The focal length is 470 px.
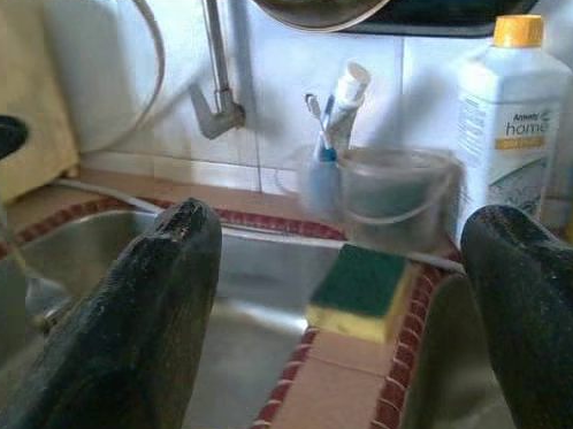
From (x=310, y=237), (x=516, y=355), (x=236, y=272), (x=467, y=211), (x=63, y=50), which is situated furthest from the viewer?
(x=63, y=50)

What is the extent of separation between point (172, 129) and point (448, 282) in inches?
17.11

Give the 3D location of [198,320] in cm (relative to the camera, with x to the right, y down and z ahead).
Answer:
(-1.6, 1.9, 8.5)

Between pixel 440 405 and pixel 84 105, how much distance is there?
643 mm

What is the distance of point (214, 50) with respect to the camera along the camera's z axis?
0.55 metres

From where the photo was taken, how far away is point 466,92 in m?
0.42

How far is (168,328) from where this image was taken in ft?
0.22

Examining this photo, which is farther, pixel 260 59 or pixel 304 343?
pixel 260 59

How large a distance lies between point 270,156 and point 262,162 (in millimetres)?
16

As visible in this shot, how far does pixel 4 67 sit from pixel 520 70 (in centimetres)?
60.9

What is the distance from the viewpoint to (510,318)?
77 millimetres

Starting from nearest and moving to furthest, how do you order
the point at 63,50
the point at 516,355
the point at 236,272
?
1. the point at 516,355
2. the point at 236,272
3. the point at 63,50

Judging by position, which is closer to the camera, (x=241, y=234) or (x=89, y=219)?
(x=241, y=234)

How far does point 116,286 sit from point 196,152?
2.045 ft

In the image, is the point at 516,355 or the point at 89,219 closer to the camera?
the point at 516,355

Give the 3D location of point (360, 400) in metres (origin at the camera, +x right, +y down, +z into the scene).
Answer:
(0.052, 0.130, 0.325)

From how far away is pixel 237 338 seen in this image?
619mm

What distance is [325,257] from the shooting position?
51.9 centimetres

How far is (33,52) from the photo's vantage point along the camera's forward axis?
64.0 cm

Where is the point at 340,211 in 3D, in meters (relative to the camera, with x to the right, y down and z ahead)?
(0.064, -0.005, 0.547)

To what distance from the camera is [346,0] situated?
43.0 centimetres

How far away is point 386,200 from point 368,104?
0.478ft

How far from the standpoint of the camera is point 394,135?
0.54 metres
